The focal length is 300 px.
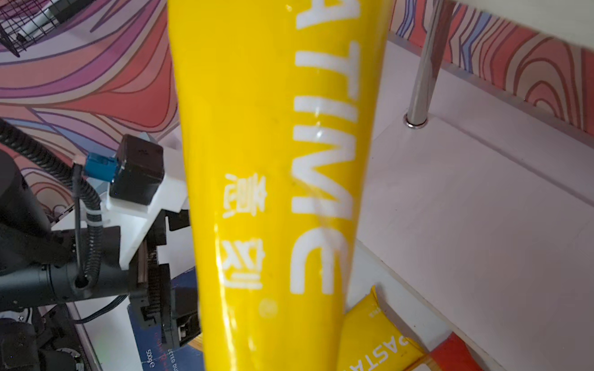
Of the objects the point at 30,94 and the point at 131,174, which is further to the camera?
the point at 30,94

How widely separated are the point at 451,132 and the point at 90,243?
429 mm

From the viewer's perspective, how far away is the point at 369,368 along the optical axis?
1.082 ft

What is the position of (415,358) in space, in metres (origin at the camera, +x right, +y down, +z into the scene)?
(0.132, 0.183, 0.337)

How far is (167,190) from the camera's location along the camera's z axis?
0.188m

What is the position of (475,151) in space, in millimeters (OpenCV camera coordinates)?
(221, -37, 408)

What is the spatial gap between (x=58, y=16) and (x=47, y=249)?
257 mm

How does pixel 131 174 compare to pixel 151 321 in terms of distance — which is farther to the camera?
pixel 151 321

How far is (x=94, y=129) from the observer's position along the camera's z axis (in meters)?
0.540

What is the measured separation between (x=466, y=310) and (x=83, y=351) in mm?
494

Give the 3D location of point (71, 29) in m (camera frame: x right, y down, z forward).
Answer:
(-0.340, -0.219, 0.447)

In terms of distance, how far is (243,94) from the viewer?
0.060 m

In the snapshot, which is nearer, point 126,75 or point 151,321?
point 151,321

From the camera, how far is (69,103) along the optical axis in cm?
49.2

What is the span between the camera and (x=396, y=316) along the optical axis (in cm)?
37.7

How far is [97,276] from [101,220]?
0.044 m

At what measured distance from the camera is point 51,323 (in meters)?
0.404

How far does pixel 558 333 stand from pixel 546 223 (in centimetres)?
10.9

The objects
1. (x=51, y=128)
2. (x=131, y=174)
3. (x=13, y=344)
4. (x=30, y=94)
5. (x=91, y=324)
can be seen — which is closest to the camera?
(x=131, y=174)

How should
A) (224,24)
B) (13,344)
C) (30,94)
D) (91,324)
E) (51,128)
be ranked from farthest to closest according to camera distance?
(51,128)
(30,94)
(91,324)
(13,344)
(224,24)

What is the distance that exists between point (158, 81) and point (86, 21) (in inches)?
5.61

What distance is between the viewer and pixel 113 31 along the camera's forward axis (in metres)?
0.486

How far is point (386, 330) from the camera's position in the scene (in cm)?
34.6
